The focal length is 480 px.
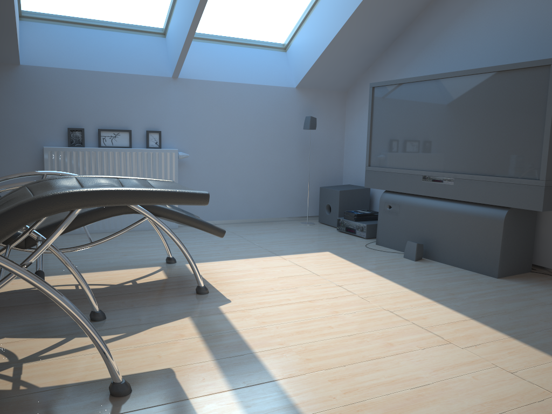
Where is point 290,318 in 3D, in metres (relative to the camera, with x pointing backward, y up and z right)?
(-2.44, -0.57, 0.07)

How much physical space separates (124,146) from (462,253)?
3155 millimetres

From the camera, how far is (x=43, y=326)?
7.38 ft

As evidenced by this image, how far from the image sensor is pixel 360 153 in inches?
214

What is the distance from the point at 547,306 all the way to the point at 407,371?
1.32 meters

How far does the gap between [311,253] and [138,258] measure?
1.36 metres

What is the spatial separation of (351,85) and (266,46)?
107 cm

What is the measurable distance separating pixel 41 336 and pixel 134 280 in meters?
0.91

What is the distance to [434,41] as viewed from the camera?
4364mm

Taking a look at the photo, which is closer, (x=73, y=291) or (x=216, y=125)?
(x=73, y=291)

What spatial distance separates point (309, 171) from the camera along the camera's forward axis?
17.2 feet

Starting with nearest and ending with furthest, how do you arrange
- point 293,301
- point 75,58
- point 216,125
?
1. point 293,301
2. point 75,58
3. point 216,125

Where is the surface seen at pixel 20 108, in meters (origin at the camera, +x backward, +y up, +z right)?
(-4.20, 0.87, -2.24)

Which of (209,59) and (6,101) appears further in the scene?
(209,59)

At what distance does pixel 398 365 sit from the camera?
194cm

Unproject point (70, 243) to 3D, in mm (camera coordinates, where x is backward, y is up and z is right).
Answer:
(-4034, -307, -1735)

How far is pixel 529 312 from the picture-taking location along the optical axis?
2.61m

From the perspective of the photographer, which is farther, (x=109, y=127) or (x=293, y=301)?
(x=109, y=127)

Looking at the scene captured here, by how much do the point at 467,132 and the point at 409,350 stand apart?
2004mm

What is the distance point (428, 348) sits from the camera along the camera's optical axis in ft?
6.94

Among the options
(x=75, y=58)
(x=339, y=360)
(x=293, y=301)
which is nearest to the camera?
(x=339, y=360)

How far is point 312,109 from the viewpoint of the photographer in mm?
5469

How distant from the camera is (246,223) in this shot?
17.1ft
